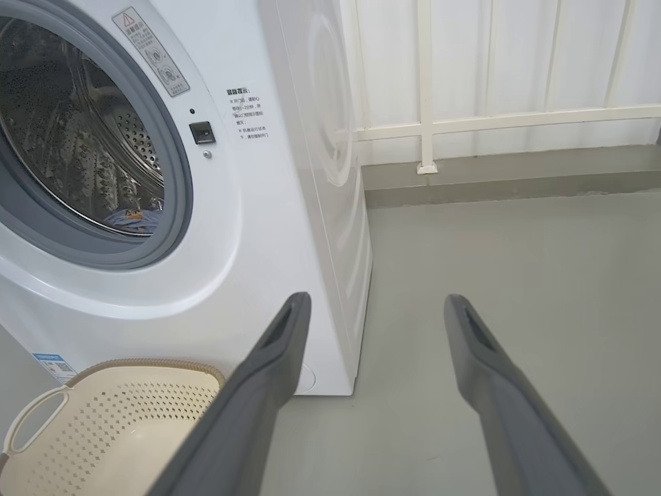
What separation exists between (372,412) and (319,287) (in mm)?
245

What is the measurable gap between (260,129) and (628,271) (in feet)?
2.589

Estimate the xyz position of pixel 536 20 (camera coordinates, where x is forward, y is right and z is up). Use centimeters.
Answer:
(84.6, 56.0, 62.6)

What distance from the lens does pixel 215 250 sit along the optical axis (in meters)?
0.427

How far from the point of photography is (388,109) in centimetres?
102.7

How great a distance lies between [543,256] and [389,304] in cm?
38.9

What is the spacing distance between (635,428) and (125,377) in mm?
748

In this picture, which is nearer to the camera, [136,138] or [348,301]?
[348,301]

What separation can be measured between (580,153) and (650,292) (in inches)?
24.81

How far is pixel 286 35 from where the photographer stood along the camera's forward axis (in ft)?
1.050

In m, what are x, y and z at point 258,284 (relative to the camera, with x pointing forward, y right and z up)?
(0.426, -0.087, -0.046)

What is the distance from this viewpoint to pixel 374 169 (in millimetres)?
1143

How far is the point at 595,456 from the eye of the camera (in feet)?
1.279

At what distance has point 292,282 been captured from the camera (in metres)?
0.414

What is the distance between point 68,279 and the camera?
1.655 feet

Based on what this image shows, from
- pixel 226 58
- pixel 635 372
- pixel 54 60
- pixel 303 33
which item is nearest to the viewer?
pixel 226 58

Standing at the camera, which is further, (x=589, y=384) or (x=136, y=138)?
(x=136, y=138)

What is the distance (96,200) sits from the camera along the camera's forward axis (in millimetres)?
604

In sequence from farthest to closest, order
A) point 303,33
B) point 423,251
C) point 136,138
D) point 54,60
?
point 423,251
point 136,138
point 54,60
point 303,33

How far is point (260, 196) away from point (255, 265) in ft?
0.301

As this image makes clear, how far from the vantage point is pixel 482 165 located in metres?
1.067

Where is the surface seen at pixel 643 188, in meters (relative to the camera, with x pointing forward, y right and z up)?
(0.878, 0.919, 0.176)

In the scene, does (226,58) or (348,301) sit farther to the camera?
(348,301)
